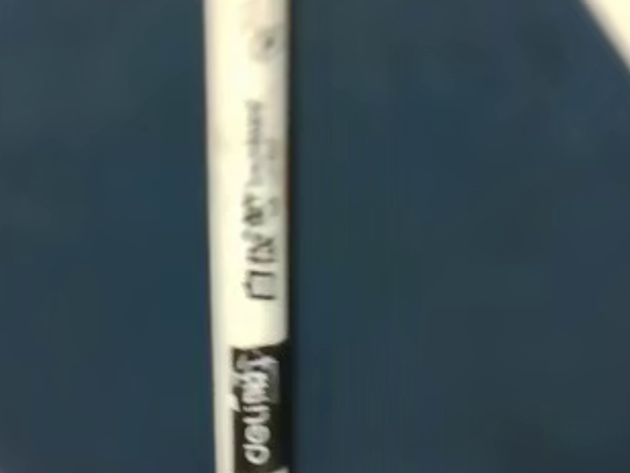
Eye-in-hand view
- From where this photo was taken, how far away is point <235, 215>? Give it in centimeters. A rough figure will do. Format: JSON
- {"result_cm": 24}
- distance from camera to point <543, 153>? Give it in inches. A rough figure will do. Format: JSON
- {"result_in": 10}
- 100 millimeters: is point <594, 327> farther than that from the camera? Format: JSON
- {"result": true}
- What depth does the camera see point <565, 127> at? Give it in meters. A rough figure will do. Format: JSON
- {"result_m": 0.25}
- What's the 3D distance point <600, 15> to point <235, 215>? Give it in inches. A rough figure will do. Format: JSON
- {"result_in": 3}
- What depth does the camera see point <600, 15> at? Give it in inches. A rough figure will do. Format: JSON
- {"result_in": 10}
